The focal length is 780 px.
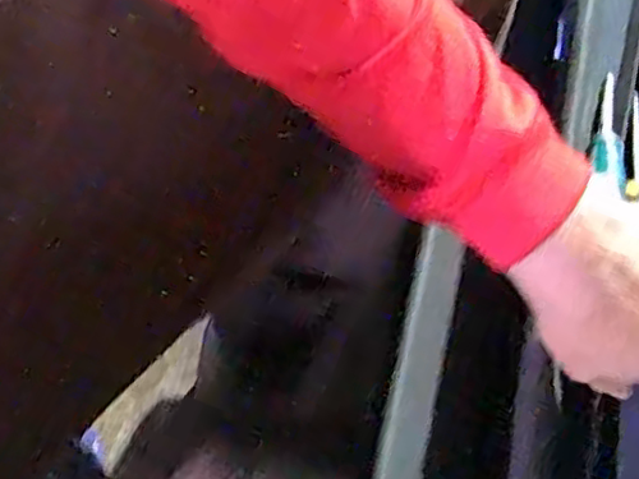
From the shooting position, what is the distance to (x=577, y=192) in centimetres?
30.1

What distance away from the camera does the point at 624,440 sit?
0.391 m

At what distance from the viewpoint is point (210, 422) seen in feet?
2.299

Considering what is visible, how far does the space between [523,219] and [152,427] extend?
0.493 meters

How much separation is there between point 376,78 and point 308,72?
1.11 inches

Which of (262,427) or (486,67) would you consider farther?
(262,427)

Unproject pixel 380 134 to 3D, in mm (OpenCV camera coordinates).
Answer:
(25, -42, 314)

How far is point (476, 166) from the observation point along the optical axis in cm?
30.1

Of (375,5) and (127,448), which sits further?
(127,448)

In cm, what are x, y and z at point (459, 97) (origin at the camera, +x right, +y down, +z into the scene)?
(5.4, -5.5, 29.7)

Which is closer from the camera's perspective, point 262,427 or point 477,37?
point 477,37

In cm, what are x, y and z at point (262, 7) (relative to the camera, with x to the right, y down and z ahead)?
(-2.1, -8.8, 29.6)

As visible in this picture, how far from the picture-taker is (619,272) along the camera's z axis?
0.306 meters

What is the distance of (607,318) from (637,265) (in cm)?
2.5

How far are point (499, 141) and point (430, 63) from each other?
0.040 m

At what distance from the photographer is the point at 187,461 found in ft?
2.272

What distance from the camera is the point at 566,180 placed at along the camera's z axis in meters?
0.302

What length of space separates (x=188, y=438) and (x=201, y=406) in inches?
1.15

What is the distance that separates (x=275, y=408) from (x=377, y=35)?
0.462 m

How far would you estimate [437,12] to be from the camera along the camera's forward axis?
0.988 ft

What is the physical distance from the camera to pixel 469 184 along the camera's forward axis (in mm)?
306
